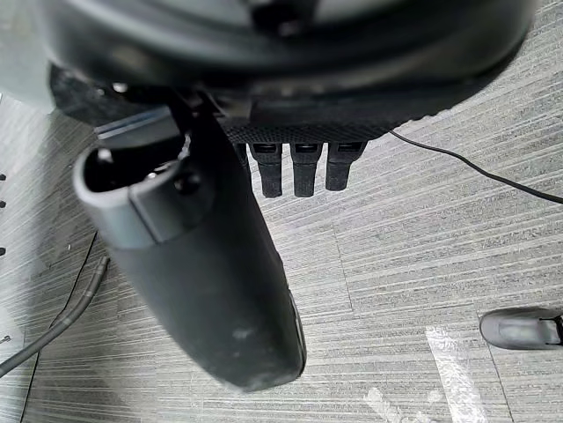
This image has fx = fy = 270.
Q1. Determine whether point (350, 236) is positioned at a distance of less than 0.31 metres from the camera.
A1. No

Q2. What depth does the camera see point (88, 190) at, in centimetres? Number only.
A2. 4.8

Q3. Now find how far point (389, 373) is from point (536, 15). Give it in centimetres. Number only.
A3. 84.9

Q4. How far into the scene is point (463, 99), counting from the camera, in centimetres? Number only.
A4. 5.9

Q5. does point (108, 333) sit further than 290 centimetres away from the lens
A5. No

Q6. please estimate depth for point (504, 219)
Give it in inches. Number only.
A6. 20.8

